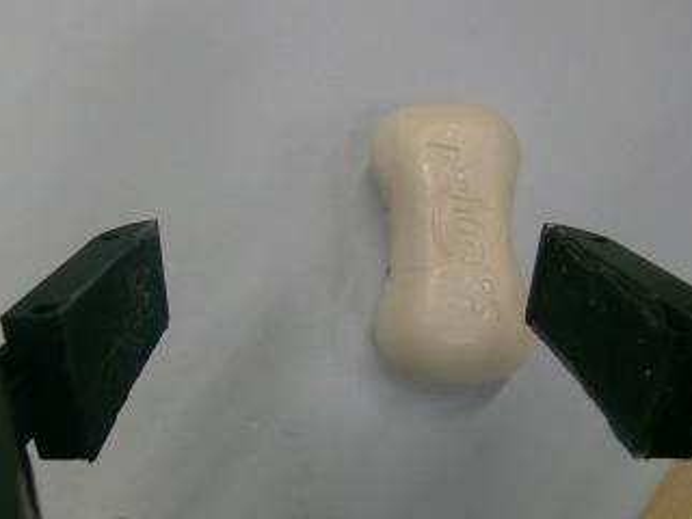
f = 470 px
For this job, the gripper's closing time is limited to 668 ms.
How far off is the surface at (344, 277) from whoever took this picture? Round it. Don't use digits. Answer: Seven inches
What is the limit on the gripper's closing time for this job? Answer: 668 ms
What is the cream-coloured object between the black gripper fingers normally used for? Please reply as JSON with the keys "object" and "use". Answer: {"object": "bar of soap", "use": "washing hands and body"}
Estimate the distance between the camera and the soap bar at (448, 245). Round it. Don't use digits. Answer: Six inches
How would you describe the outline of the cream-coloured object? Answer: rounded, with a narrower middle
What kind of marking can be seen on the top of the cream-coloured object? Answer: moulded lettering
